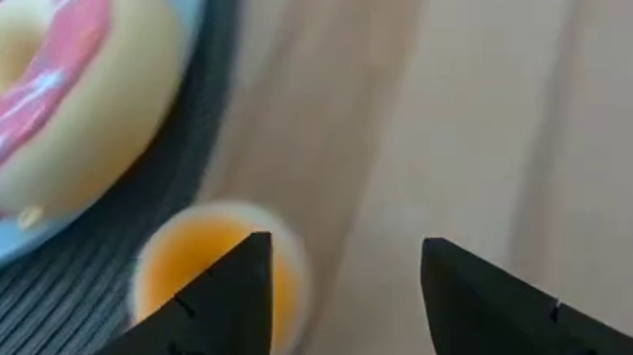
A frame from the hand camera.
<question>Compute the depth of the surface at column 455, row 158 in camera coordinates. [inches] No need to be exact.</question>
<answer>7 inches or so.</answer>
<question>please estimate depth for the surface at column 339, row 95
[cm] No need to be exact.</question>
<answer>Estimated at 18 centimetres.</answer>
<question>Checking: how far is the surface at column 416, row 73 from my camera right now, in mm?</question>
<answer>It's 179 millimetres away.</answer>
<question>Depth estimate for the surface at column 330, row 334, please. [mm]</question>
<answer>Approximately 168 millimetres.</answer>
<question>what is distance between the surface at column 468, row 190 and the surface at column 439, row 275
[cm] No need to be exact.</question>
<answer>roughly 8 centimetres</answer>
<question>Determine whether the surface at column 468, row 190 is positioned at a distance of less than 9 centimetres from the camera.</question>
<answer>no</answer>
